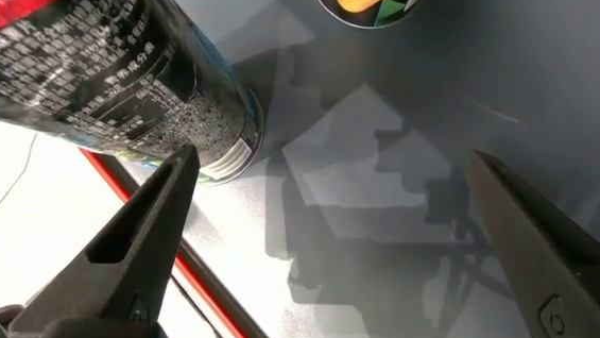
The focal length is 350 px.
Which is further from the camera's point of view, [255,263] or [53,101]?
[255,263]

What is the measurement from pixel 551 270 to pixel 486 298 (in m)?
0.137

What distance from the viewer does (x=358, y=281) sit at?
198 mm

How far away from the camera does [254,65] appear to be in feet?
0.740

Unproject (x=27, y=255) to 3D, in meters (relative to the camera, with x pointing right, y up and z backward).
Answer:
(-0.166, -0.053, -0.215)

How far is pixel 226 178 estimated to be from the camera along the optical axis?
203 mm

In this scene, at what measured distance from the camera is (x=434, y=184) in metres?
0.207

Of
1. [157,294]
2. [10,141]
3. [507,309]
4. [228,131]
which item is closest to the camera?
[157,294]

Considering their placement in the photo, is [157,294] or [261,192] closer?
[157,294]

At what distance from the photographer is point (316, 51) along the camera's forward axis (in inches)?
8.87

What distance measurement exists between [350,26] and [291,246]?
0.146 m

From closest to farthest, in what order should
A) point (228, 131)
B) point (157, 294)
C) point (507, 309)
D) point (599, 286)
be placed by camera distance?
1. point (599, 286)
2. point (157, 294)
3. point (228, 131)
4. point (507, 309)

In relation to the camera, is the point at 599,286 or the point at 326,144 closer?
the point at 599,286

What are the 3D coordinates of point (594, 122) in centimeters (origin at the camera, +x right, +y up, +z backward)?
(18.5, 2.9, -21.2)

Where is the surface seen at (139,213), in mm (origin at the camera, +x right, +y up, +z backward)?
(-43, -12, -94)

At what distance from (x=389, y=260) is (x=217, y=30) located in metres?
0.183

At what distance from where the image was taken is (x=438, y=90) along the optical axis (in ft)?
0.713

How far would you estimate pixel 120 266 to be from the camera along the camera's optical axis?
76 mm

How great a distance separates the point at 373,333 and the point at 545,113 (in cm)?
17.2

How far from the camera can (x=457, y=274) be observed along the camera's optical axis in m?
0.198

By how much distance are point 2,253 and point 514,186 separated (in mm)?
275

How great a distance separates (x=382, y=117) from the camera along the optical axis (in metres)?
0.215
